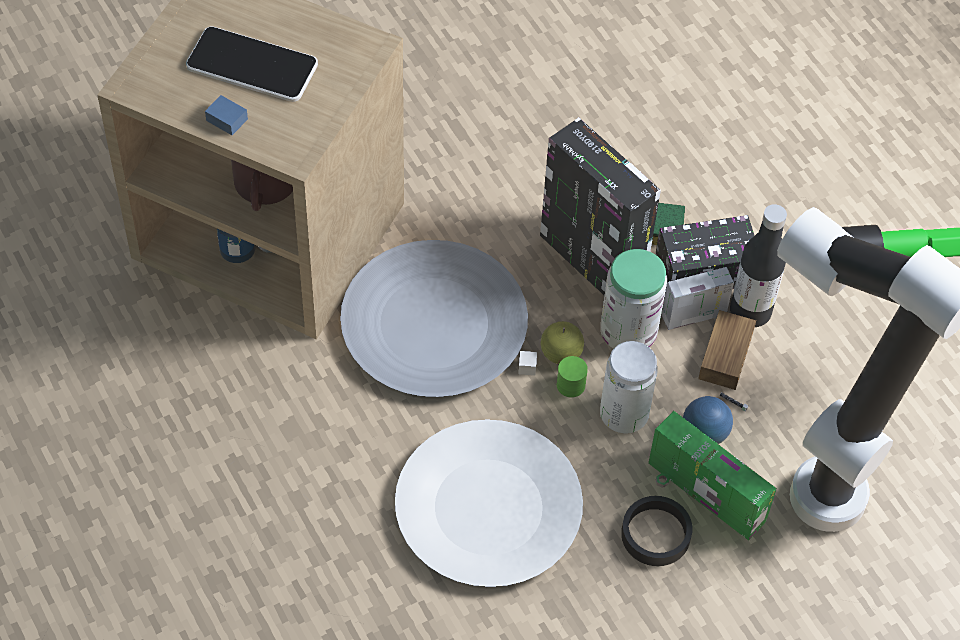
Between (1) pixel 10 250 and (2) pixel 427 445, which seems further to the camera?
(1) pixel 10 250

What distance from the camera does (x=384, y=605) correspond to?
258.6 cm

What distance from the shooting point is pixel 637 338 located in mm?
2767

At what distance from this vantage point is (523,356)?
277.0 cm

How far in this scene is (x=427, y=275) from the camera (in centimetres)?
286.1

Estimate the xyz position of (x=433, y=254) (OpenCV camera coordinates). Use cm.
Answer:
(-6.6, -9.3, 287.0)

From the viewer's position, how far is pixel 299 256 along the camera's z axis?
2.65m

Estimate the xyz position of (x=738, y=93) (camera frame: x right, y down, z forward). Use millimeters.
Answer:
(394, -345, 3066)

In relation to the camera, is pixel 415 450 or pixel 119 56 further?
pixel 119 56

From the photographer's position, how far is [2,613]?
8.418ft

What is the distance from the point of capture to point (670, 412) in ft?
9.04

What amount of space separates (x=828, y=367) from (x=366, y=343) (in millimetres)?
643

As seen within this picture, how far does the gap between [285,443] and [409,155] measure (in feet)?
1.70

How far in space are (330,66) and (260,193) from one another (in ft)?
0.66

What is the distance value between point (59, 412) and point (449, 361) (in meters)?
0.54

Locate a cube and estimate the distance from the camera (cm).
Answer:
[527,363], 276.4 cm

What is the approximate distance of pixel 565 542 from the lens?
103.20 inches
